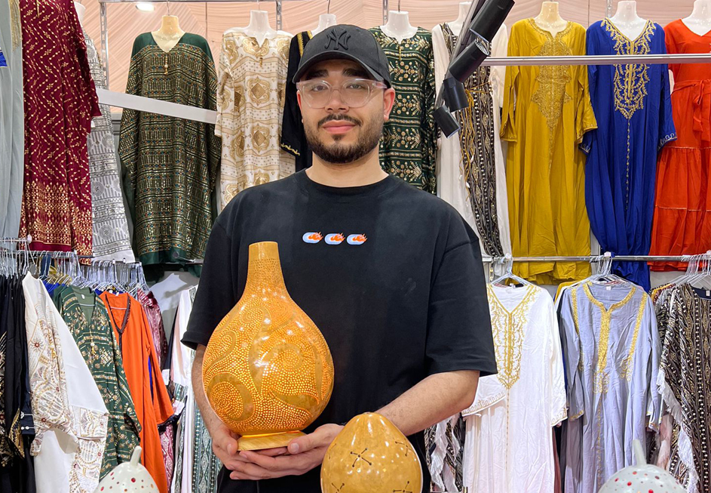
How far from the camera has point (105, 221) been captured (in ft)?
11.0

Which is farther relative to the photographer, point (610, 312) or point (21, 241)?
point (610, 312)

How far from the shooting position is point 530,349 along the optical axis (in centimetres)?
336

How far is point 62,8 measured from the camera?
3.04 m

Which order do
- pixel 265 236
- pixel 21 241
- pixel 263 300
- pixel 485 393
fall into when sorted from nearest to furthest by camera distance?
pixel 263 300
pixel 265 236
pixel 21 241
pixel 485 393

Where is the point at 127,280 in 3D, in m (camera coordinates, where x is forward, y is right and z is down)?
(3.58, -1.07, 0.16)

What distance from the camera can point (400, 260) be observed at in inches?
53.1

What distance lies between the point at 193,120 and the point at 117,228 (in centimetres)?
61

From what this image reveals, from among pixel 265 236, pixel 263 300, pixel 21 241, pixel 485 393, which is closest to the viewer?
pixel 263 300

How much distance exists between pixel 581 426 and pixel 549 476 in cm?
29

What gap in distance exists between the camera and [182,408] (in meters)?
3.39

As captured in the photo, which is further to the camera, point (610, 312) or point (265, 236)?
point (610, 312)

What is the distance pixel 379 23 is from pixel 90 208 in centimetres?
251

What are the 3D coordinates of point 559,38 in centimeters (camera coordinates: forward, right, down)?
(350, 94, -95)

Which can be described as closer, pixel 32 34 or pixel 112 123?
pixel 32 34

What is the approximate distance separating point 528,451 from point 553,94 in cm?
160

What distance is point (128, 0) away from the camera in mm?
3759

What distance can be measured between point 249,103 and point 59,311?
1.21 meters

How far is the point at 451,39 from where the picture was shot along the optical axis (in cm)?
339

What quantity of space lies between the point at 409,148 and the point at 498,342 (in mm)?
941

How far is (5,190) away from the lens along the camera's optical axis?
272 cm

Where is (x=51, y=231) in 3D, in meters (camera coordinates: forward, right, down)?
(2.92, -1.16, -0.06)

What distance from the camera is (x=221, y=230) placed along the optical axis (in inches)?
58.0
